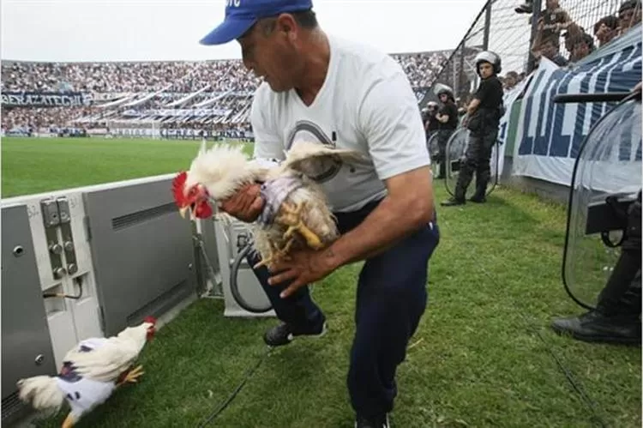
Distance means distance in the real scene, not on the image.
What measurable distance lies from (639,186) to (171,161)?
37.1 feet

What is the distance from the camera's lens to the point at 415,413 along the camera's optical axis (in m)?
1.43

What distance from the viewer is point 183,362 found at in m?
1.76

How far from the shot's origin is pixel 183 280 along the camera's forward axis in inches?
90.8

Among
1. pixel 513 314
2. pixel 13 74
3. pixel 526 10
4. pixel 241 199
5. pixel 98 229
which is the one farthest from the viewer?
pixel 13 74

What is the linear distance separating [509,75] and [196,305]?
680 centimetres

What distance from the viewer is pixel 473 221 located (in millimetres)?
4051

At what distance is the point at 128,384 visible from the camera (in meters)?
1.60

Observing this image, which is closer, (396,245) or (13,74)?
(396,245)

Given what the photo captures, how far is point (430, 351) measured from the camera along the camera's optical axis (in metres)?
1.79

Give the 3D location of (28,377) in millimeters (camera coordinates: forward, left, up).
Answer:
(1369, 907, -507)

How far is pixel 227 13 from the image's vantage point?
43.4 inches

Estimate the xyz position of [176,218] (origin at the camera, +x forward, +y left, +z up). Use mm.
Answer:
(2203, 724, -21)

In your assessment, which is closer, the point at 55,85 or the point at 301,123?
the point at 301,123

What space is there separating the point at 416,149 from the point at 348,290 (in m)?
1.51

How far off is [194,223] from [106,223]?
0.70 m

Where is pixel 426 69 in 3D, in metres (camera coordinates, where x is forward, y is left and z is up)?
(30.92, -7.35, 10.14)

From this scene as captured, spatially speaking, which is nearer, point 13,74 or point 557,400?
point 557,400

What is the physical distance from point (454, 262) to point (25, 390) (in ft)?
7.68

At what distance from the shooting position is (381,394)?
4.18 feet

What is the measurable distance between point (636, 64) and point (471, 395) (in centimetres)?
288

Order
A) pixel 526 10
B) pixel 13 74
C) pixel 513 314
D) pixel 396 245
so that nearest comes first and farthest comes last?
1. pixel 396 245
2. pixel 513 314
3. pixel 526 10
4. pixel 13 74

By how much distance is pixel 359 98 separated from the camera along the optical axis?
45.8 inches
